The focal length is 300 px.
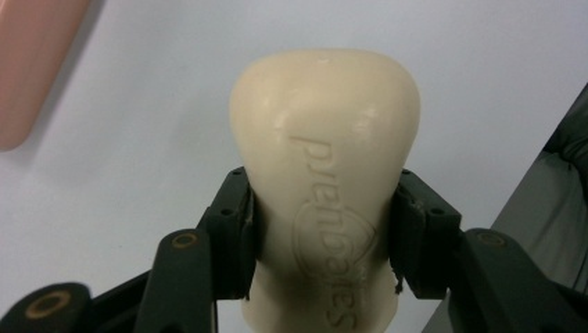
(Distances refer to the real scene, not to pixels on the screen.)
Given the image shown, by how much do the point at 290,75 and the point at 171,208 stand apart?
108 mm

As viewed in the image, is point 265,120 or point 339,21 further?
point 339,21

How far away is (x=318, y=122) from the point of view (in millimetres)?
74

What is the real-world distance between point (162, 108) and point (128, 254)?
8.0 cm

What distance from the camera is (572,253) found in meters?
0.218

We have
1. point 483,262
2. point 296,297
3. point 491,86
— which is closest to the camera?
point 483,262

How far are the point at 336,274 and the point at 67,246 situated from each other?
0.519 feet

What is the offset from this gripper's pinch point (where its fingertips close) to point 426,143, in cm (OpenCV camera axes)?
(5.2, -1.7, 2.7)

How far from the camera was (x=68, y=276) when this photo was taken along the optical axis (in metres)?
0.165

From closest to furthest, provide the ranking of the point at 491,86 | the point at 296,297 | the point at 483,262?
the point at 483,262, the point at 296,297, the point at 491,86

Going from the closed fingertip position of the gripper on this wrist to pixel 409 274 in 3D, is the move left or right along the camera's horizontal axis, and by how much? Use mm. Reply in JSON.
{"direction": "right", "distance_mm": 19}

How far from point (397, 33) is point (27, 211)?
0.211 meters

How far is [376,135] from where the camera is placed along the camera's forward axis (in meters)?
0.075

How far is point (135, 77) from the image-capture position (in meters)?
0.147

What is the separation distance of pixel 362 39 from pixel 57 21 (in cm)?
13.9

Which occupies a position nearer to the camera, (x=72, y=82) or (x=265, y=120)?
(x=265, y=120)

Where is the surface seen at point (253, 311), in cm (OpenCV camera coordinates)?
(-1.2, 4.5, 9.3)

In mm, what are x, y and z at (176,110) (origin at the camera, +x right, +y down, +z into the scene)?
(-57, -27, 148)

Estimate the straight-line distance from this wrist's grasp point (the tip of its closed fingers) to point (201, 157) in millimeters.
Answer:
68

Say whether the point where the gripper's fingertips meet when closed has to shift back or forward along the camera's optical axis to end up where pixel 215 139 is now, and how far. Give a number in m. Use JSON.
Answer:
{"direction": "forward", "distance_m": 0.035}

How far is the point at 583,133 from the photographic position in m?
0.235

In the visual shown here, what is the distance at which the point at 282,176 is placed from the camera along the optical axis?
7.8cm

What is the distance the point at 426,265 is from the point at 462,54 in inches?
4.13

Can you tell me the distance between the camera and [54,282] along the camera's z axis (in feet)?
0.544

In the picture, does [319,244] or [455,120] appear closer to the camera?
[319,244]

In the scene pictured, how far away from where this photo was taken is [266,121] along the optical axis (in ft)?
0.251

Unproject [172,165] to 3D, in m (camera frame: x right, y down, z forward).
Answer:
(-0.061, 0.000, 0.151)
